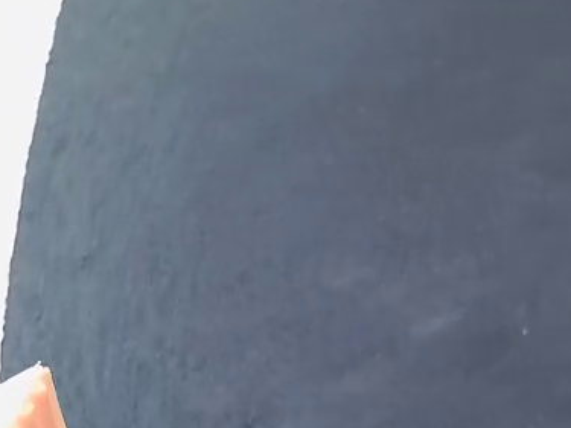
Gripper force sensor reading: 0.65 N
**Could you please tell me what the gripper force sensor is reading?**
The gripper force sensor is reading 0.65 N.

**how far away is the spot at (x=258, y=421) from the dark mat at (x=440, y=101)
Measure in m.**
0.183

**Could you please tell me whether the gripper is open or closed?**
It can't be determined from this view.

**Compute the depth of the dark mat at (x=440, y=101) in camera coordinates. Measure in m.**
0.418

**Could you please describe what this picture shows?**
The picture shows a close view of a dark blue-grey, slightly textured surface with a bright white area along the left edge and a small orange and white object in the bottom-left corner.

